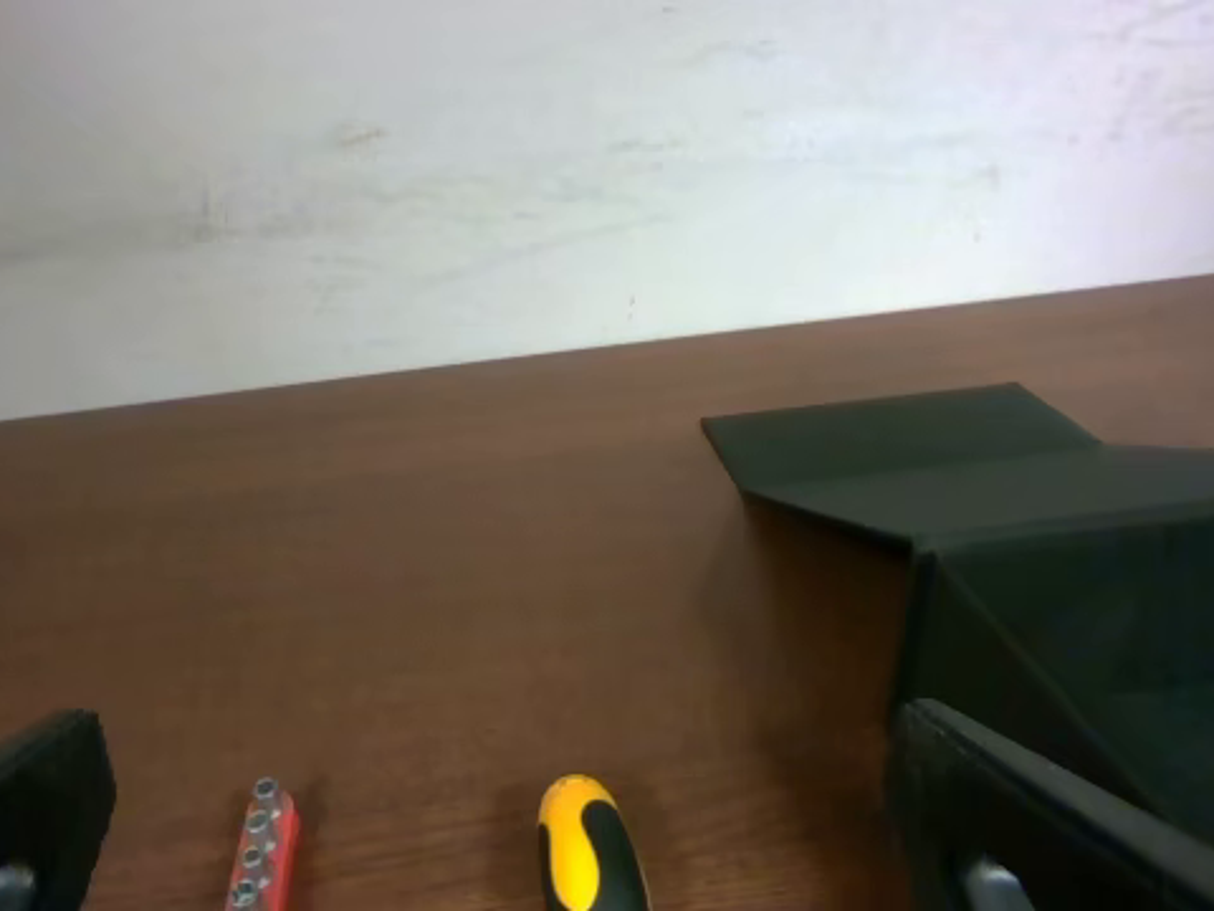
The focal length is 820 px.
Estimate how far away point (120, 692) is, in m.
0.358
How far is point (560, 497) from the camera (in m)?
0.463
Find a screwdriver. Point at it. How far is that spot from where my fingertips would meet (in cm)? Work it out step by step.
Where the fingertips would meet: at (495, 748), depth ≈ 9.5 cm
Screwdriver: at (605, 851), depth ≈ 23.9 cm
Forward = object depth − fingertip depth = 23.9 − 9.5 = 14.4 cm
Right of the fingertips ≈ 3.1 cm
Down from the fingertips ≈ 8.1 cm
Straight-line distance = √(forward² + right² + down²) = √(14.4² + 3.1² + 8.1²) = 16.8 cm
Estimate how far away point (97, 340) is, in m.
0.609
